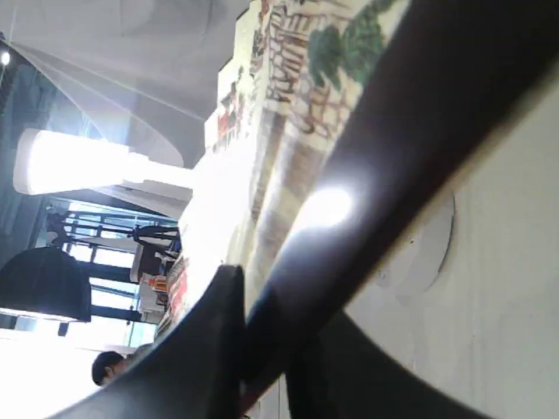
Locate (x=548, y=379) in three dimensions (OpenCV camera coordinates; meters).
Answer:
(0.182, 0.114, 0.370)

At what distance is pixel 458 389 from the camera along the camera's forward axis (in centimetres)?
46.4

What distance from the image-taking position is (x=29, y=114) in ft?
17.759

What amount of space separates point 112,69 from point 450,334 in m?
1.811

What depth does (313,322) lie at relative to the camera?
0.276ft

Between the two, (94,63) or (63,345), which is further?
(63,345)

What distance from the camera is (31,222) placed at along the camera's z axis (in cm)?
559.0

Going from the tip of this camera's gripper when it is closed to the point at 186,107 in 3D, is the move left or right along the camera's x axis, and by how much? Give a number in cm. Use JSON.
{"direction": "left", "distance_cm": 37.8}

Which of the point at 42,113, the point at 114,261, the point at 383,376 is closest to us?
the point at 383,376

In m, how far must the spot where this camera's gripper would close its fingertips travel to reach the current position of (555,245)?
0.324

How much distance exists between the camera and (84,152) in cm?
36.5

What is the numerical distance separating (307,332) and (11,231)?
19.579ft

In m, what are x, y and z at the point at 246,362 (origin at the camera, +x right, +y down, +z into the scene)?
(-0.006, 0.029, 0.100)

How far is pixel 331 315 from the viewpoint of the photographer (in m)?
0.083

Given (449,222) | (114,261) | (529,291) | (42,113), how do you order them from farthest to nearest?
(42,113) > (114,261) > (449,222) > (529,291)

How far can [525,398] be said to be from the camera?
38.8 cm

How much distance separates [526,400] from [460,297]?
0.363ft

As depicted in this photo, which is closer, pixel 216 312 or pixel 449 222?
pixel 216 312

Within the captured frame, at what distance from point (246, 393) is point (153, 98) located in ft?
6.963

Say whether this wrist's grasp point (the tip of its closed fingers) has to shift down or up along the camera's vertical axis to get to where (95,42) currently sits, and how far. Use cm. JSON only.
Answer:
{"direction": "up", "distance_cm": 61.9}

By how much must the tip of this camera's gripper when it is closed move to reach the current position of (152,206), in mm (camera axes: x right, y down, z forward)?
(-752, -38, 2990)

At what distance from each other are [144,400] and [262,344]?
3.3cm

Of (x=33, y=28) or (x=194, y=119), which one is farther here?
(x=194, y=119)

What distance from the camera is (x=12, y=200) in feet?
17.478

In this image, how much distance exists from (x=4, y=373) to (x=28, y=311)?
57.0 cm

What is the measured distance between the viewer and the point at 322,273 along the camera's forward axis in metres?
0.075

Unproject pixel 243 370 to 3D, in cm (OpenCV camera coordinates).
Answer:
(-0.7, 3.1, 10.3)
